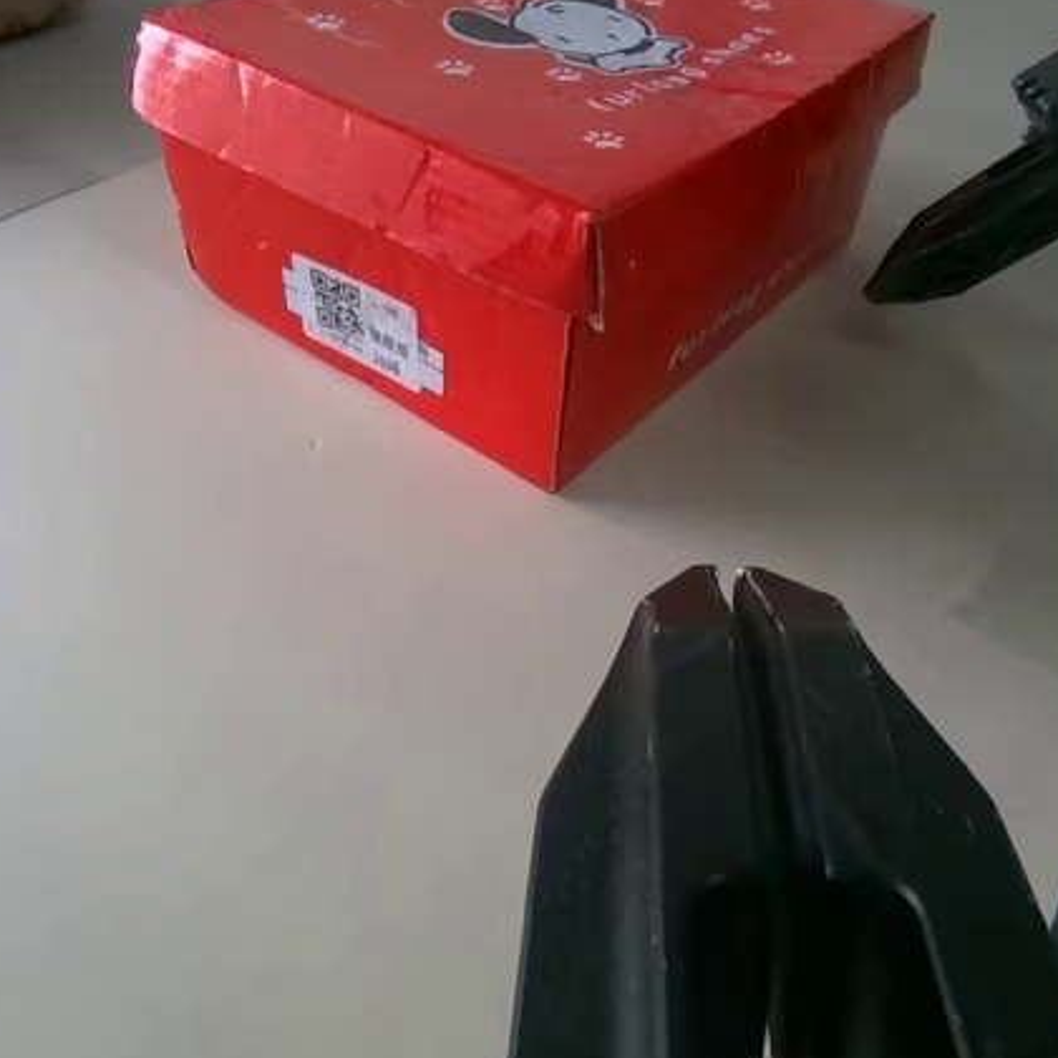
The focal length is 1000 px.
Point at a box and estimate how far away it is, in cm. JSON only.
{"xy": [522, 147], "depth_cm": 22.9}
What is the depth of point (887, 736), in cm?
6.9
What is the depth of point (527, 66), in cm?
26.3
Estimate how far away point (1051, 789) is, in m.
0.228
